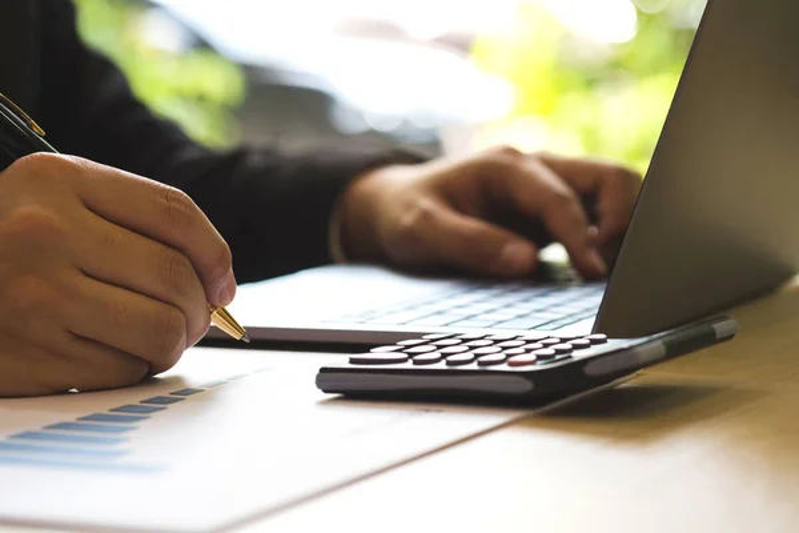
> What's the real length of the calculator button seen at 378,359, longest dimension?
approx. 1.7 cm
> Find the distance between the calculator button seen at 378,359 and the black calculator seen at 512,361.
approx. 4.5 cm
